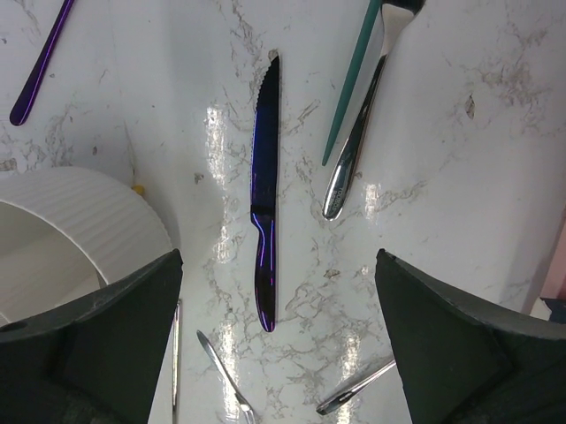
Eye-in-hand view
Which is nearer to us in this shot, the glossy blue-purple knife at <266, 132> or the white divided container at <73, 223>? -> the white divided container
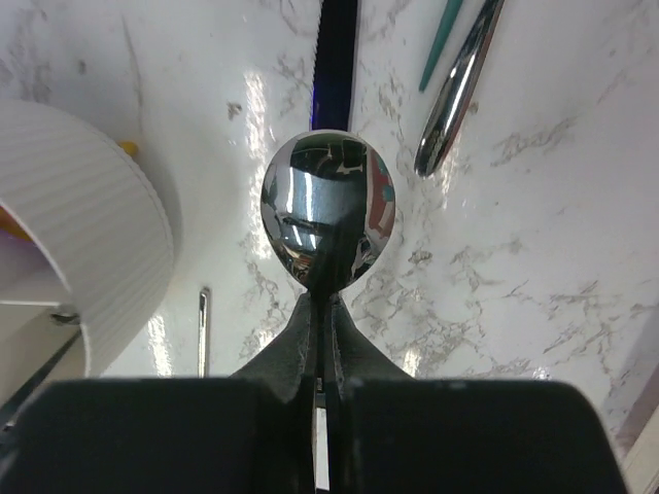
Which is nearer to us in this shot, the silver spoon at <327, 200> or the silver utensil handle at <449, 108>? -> the silver spoon
